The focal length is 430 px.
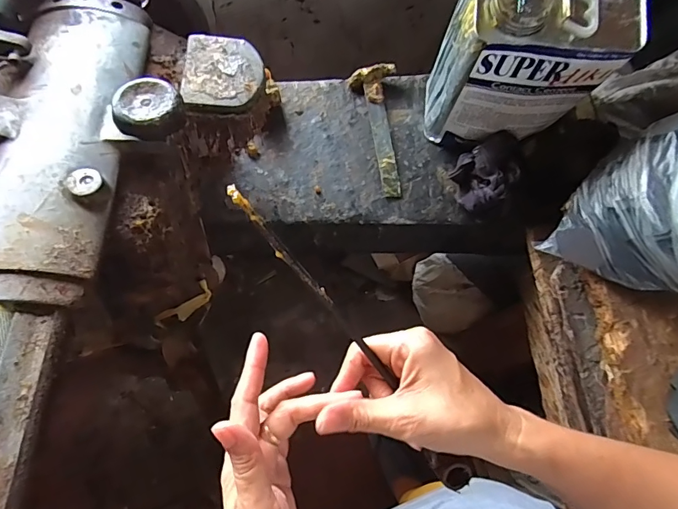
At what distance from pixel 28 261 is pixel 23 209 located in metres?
0.044

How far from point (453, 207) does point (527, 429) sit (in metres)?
0.377

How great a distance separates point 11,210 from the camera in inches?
12.31

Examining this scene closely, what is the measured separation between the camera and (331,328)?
1.307 m

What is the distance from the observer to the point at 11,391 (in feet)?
0.900

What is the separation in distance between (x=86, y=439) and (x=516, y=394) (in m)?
1.127

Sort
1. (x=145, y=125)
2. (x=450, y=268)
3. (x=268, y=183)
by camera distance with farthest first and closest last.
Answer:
(x=450, y=268)
(x=268, y=183)
(x=145, y=125)

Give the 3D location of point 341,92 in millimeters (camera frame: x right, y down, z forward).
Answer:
(3, -245, 651)

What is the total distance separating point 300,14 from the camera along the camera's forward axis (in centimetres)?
90.7

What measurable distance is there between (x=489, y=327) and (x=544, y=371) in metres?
0.373

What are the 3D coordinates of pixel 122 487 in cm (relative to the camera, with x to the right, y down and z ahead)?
(-59.1, 63.5, 115.8)

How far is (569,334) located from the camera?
0.517 meters

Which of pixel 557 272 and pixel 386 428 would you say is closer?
pixel 386 428

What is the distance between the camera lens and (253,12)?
2.942ft

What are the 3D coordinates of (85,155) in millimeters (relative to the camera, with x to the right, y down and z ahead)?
(-210, -82, 349)

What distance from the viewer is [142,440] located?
47.12 inches

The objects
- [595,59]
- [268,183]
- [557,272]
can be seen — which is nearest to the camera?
[595,59]

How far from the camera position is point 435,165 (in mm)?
625

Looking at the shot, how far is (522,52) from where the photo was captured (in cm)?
41.6

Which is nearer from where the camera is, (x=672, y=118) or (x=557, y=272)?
(x=672, y=118)

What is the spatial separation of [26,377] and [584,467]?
1.187ft

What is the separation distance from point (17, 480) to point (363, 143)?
20.92 inches

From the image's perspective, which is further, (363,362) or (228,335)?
(228,335)
